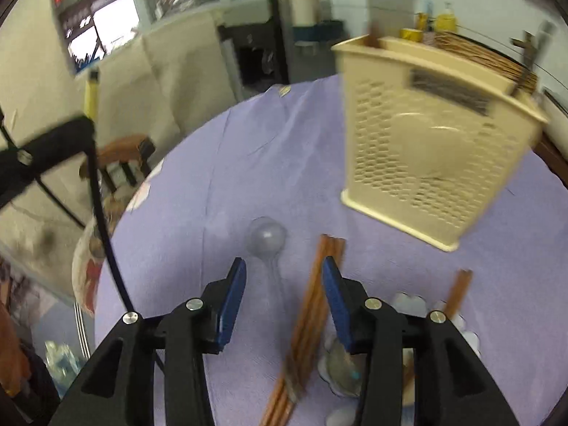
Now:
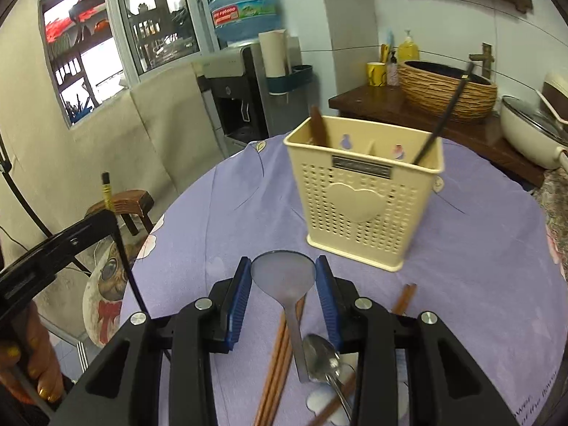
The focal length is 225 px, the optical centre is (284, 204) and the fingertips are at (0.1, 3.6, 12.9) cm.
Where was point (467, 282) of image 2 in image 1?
[519, 276]
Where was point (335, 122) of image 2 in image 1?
[397, 46]
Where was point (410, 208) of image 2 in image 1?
[501, 165]
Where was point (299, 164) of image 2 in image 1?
[355, 83]
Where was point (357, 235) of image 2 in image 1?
[415, 196]
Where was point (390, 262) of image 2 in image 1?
[448, 239]
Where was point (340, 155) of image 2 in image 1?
[424, 70]
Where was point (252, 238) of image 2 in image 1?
[267, 191]
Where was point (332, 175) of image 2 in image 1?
[404, 100]
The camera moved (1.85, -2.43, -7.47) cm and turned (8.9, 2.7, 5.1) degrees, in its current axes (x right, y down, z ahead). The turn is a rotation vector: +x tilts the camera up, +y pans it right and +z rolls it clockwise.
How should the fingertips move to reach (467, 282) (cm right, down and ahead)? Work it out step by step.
Match in image 1: (519, 276)
Lens distortion: too large to triangulate
Estimated depth ≈ 19.9 cm
Right of the camera ≈ 23.0 cm
Down from the camera ≈ 9.7 cm
Offset = (right, down, depth) − fingertips = (23.0, 9.7, 19.9) − (0.1, 3.6, 12.9) = (22.9, 6.1, 7.0) cm
Between the fingers? no
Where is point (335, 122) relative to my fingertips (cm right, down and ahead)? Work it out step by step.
Match in image 1: (397, 46)
Lens distortion: too large to triangulate
Estimated depth ≈ 23.0 cm
Right of the camera ≈ 5.6 cm
Down from the camera ≈ -9.0 cm
Offset = (right, down, depth) − fingertips = (5.6, -9.0, 23.0) − (0.1, 3.6, 12.9) = (5.5, -12.6, 10.1) cm
Between the fingers? no
